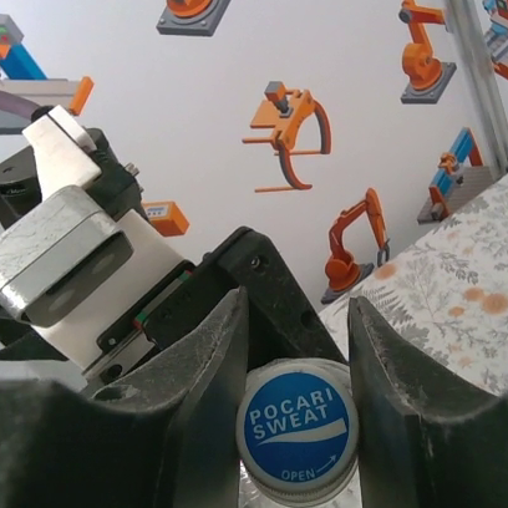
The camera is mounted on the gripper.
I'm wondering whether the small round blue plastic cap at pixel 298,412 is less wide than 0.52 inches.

no

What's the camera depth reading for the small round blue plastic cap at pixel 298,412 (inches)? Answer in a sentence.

The camera's distance to the small round blue plastic cap at pixel 298,412 comes out to 4.3 inches.

